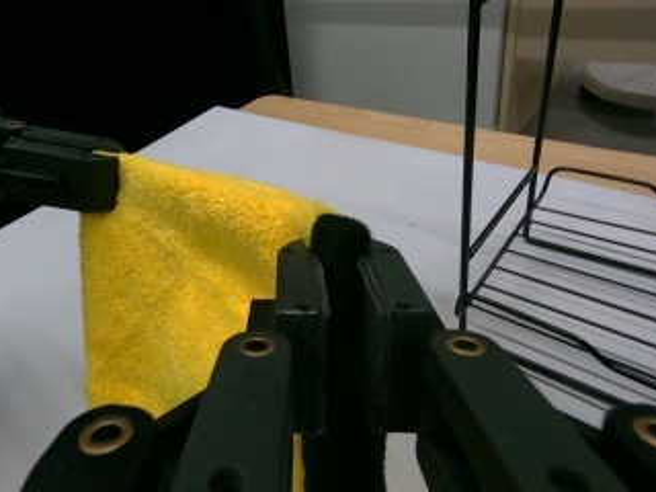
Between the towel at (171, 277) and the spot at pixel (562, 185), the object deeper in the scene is the spot at pixel (562, 185).
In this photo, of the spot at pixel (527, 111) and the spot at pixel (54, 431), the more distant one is the spot at pixel (527, 111).
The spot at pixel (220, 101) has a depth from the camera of 171cm.
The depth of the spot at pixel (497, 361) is 6cm.
